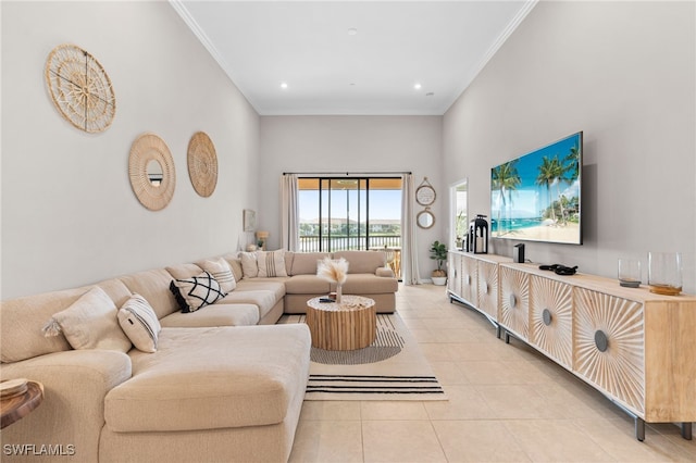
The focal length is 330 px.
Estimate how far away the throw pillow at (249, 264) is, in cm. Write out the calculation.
Opposite edges: (247, 252), (250, 278)
Physical size: about 37.6 cm
Apparent size = sqrt((250 - 247)^2 + (278 - 252)^2) = 26 px
Depth = focal length * physical size / apparent size = 330 * 37.6 / 26 = 477.2 cm
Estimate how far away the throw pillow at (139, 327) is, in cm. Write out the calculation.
Opposite edges: (123, 303), (156, 350)
Physical size: about 34.4 cm
Apparent size = sqrt((156 - 123)^2 + (350 - 303)^2) = 57 px
Depth = focal length * physical size / apparent size = 330 * 34.4 / 57 = 199.2 cm
